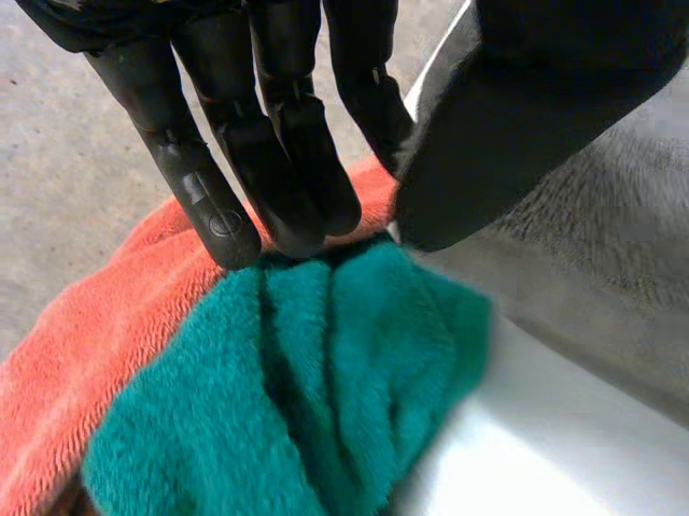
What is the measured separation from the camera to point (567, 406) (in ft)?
0.478

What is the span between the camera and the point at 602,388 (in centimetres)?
14.0

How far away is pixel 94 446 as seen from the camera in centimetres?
16.0

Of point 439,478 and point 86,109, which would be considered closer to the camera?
point 439,478

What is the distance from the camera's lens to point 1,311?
0.486 m

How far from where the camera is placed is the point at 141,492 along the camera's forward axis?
14.3 cm

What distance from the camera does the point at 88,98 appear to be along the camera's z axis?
0.466 m

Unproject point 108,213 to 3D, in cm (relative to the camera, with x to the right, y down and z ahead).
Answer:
(-28.0, -5.7, 49.5)

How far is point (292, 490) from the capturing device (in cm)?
12.9

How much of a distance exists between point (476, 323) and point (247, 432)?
107 mm

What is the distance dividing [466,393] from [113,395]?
0.482 ft

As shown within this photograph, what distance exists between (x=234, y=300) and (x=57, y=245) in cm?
43.0

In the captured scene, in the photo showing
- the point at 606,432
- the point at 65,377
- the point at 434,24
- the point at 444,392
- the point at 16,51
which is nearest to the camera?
the point at 606,432

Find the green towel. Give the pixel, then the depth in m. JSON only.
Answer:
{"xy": [301, 409], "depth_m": 0.163}

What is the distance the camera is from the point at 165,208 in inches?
11.10

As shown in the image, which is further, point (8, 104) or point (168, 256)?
point (8, 104)

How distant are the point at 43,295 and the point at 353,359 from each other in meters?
0.483

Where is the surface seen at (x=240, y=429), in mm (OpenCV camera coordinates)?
(-34, 55, 137)

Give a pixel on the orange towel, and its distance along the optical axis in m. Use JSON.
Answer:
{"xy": [86, 355], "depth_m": 0.200}
